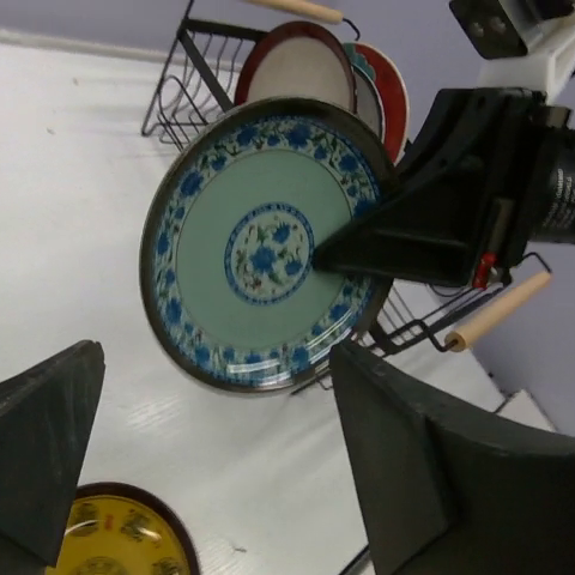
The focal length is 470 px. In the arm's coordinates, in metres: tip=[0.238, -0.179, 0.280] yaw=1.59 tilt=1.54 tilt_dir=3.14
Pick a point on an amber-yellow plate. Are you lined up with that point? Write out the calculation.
Amber-yellow plate: at (123, 532)
Spot straight below the gripper: (47, 515)
Error right in the image ≈ 0.058 m
Error up in the image ≈ -0.007 m
Image right, in the arm's axes = (cos(yaw), sin(yaw)) = (cos(1.59), sin(1.59)) = (-0.019, 1.000)
Image up, in the arm's axes = (-sin(yaw), cos(yaw)) = (-1.000, -0.019)
Move = error right * image right + error up * image up = 0.058 * (-0.019, 1.000) + (-0.007) * (-1.000, -0.019) = (0.006, 0.058) m
New position = tip + move = (0.238, -0.179) + (0.006, 0.058) = (0.244, -0.121) m
Length of the move = sqrt(0.006^2 + 0.058^2) = 0.058 m
Lined up (within 0.02 m)? 0.058 >= 0.02, so no
